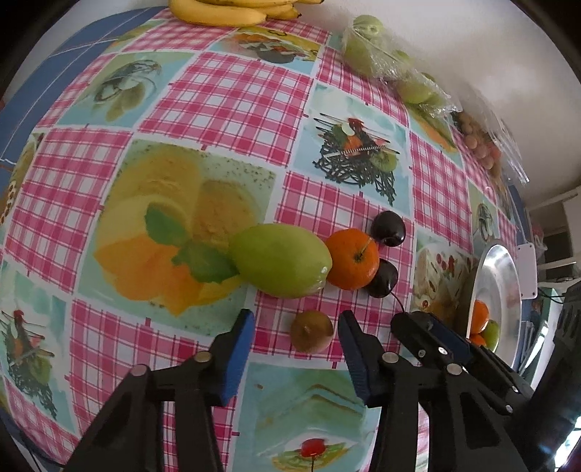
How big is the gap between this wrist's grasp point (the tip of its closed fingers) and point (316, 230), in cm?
5.6

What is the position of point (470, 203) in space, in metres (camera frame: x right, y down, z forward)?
(0.237, -0.070, 0.227)

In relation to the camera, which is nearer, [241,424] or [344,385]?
[241,424]

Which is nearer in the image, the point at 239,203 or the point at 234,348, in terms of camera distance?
the point at 234,348

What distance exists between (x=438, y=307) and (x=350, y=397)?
0.118 meters

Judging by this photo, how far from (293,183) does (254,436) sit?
0.174 meters

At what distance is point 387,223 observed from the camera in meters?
0.145

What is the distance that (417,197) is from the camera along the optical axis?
0.618 ft

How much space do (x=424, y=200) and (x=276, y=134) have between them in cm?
15.4

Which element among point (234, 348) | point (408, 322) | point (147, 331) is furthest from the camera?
point (408, 322)

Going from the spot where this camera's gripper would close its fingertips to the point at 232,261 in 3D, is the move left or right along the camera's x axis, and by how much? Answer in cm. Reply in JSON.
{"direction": "left", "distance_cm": 3.6}

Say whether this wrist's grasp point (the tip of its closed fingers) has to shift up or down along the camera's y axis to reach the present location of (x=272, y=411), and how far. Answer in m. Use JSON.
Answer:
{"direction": "down", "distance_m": 0.065}

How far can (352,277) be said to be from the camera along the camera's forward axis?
122 millimetres

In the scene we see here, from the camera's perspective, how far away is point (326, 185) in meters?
0.155

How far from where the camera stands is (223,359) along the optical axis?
0.244 feet

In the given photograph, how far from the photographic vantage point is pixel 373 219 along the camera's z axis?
164mm

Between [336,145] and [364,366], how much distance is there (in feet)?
0.529

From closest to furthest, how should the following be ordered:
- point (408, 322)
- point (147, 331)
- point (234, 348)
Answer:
point (234, 348), point (147, 331), point (408, 322)

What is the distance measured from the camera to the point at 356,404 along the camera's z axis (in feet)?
0.441

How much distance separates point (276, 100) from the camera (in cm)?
15.5

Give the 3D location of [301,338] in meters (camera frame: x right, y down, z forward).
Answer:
(0.004, 0.044, 0.113)

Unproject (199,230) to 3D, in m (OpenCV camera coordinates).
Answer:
(-0.056, -0.015, 0.123)

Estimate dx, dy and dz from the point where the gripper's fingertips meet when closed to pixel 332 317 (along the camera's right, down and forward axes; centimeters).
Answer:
(2.5, 0.6, 1.0)

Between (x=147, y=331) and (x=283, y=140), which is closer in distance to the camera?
(x=147, y=331)

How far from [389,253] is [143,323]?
0.584 ft

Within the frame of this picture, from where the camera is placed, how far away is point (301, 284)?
0.351 feet

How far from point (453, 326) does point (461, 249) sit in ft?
0.286
